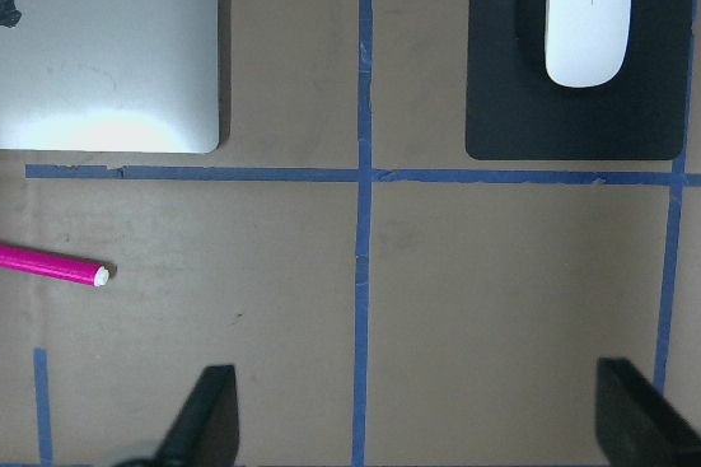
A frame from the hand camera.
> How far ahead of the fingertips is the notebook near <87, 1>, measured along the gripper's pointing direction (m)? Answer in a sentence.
Measured along the approach axis, the fingertips are short of the notebook near <87, 1> by 0.270 m.
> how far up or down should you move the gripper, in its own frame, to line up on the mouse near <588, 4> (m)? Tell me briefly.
Move the gripper 0.137 m up.
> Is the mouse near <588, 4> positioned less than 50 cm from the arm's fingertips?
Yep.
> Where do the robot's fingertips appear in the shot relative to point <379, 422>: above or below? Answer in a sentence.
In the shot, the robot's fingertips are above point <379, 422>.
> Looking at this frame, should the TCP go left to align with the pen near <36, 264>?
Yep.
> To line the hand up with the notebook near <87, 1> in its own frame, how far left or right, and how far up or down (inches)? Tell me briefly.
Shift 8.3 in left and 5.5 in up.
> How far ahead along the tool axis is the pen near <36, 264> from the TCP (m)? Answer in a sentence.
To be level with the pen near <36, 264>, the gripper must still advance 0.271 m.
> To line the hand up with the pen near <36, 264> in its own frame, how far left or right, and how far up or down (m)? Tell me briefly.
Go 0.258 m left and 0.048 m down.
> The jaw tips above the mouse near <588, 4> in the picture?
Nope.
